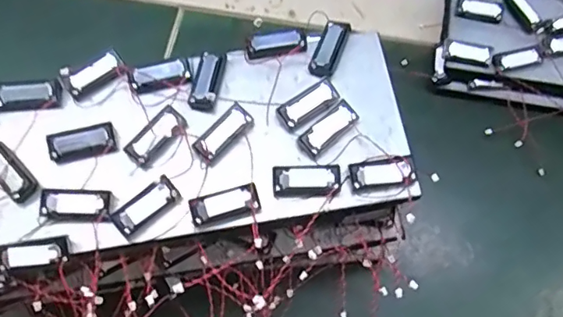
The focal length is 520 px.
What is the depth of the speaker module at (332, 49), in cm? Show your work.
Endpoints: (340, 22), (317, 76)
Real size: about 2.6 cm
Size in pixels = sqrt((340 - 317)^2 + (76 - 22)^2) = 59 px
Depth = focal length * real size / size in pixels = 520 * 2.6 / 59 = 22.9 cm
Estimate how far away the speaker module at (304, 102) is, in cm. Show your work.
Endpoints: (280, 122), (333, 86)
Real size: about 2.7 cm
Size in pixels = sqrt((333 - 280)^2 + (122 - 86)^2) = 64 px
Depth = focal length * real size / size in pixels = 520 * 2.7 / 64 = 21.9 cm
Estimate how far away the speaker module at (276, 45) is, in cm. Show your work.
Endpoints: (246, 47), (306, 38)
Real size: about 2.7 cm
Size in pixels = sqrt((306 - 246)^2 + (47 - 38)^2) = 61 px
Depth = focal length * real size / size in pixels = 520 * 2.7 / 61 = 23.0 cm
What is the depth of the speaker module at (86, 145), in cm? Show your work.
Endpoints: (48, 151), (115, 136)
Real size: about 2.8 cm
Size in pixels = sqrt((115 - 48)^2 + (151 - 136)^2) = 69 px
Depth = focal length * real size / size in pixels = 520 * 2.8 / 69 = 21.1 cm
